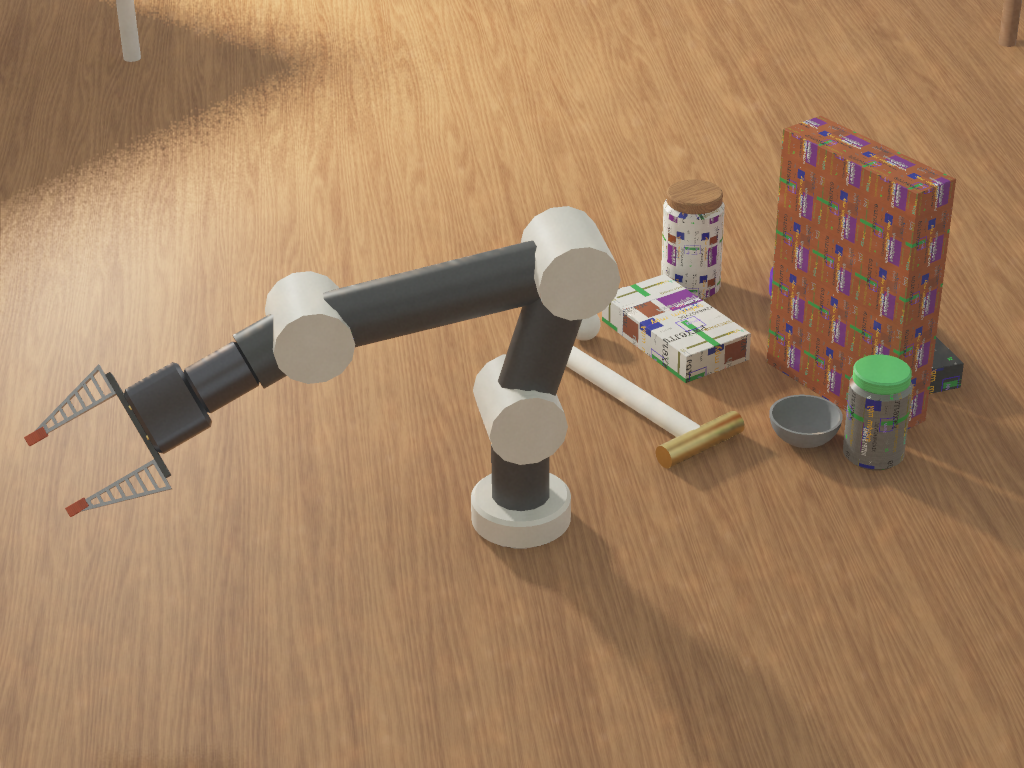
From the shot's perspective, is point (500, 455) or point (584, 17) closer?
point (500, 455)

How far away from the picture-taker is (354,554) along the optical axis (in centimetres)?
194.3

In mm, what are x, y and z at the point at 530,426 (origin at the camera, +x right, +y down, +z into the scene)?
(18, 42, 1873)

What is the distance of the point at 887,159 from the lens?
6.600 ft

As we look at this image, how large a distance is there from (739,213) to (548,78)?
53.1 cm

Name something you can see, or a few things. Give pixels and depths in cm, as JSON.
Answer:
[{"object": "jar", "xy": [877, 412], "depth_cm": 201.0}, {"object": "box", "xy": [856, 260], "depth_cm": 205.4}]

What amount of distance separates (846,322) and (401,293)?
0.55m

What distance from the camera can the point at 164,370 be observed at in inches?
72.61

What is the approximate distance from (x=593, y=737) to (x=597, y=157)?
120.5 cm

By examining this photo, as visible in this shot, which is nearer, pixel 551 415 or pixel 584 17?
pixel 551 415

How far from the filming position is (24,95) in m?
2.94

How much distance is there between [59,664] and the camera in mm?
1805

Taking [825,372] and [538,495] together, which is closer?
[538,495]

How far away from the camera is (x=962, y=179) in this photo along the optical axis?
8.689 ft

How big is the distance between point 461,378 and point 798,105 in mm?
912

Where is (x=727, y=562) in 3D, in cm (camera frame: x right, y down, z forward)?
(22.1, 18.3, 192.4)

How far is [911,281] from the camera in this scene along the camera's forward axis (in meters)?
2.00

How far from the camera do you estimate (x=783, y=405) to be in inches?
83.56
